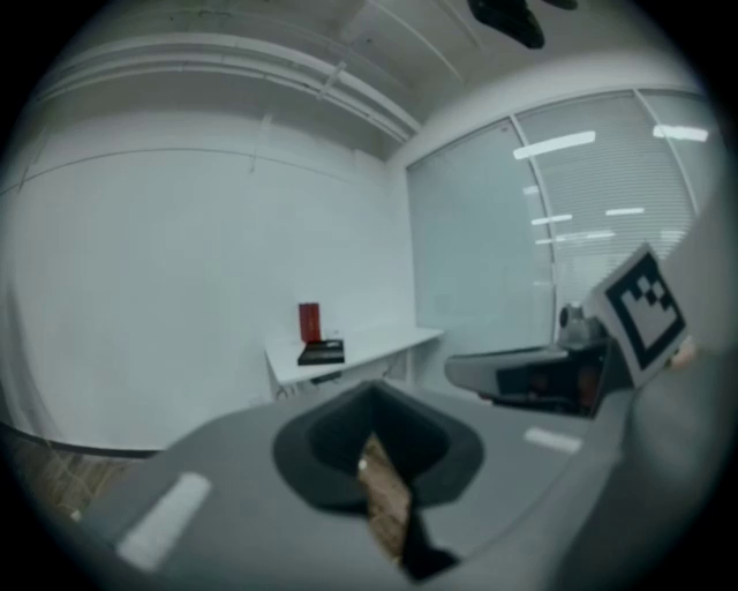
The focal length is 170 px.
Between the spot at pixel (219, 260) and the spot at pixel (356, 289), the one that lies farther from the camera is the spot at pixel (356, 289).
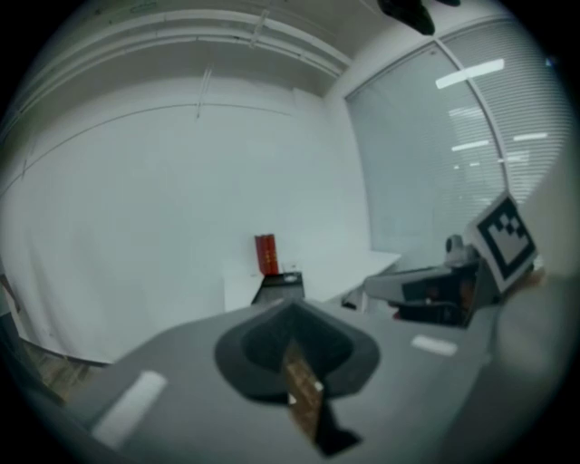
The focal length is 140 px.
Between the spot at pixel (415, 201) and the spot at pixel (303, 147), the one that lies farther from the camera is the spot at pixel (303, 147).
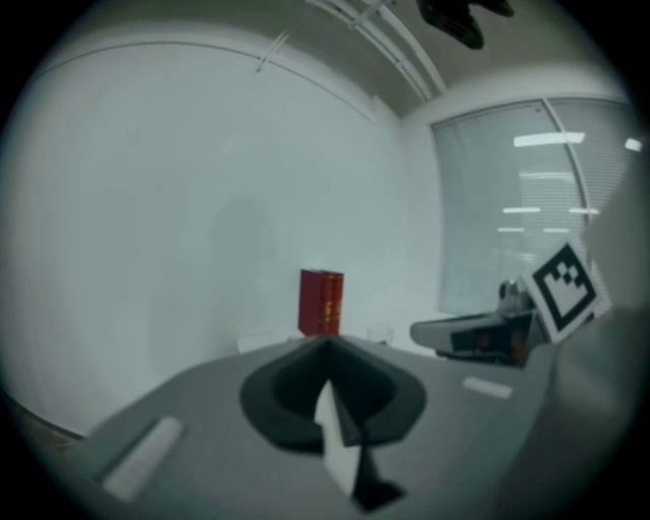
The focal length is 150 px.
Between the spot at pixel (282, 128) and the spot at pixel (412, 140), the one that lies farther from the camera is the spot at pixel (412, 140).
